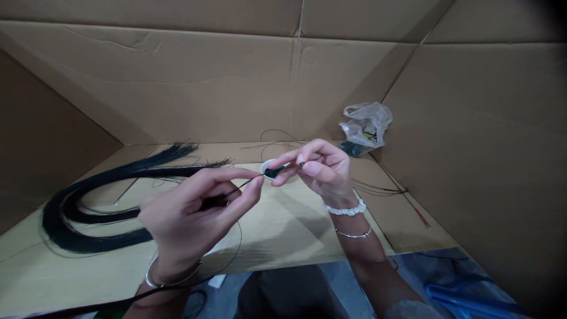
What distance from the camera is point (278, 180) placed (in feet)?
0.43

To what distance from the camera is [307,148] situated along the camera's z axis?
0.13 meters

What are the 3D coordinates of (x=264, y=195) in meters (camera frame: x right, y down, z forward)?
(-0.056, 0.147, 0.435)

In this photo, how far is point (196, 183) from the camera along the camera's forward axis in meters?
0.10

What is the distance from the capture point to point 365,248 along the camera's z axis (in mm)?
244

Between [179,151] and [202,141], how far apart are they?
105 mm

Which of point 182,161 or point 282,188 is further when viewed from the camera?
point 182,161

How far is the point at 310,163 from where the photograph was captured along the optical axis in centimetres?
12.7

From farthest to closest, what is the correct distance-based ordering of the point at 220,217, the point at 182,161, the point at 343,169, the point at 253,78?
the point at 182,161 > the point at 253,78 > the point at 343,169 > the point at 220,217

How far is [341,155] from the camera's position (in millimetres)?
158

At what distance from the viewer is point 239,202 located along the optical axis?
11.5 centimetres

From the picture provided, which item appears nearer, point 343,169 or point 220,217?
point 220,217

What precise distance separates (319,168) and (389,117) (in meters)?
0.54

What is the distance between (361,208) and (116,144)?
0.96m

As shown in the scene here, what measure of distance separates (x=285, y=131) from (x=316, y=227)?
19.70 inches

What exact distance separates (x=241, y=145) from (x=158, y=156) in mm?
317

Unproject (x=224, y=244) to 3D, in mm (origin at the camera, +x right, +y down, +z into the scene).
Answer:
(-134, 262, 325)

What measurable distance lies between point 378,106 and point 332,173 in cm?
51.0

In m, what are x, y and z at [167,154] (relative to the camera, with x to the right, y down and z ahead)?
(-0.459, -0.031, 0.557)

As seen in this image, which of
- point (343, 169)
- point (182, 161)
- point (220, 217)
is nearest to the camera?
point (220, 217)

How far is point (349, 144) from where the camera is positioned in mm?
610

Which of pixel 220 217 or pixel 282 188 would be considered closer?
pixel 220 217

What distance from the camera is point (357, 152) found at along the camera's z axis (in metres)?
0.57
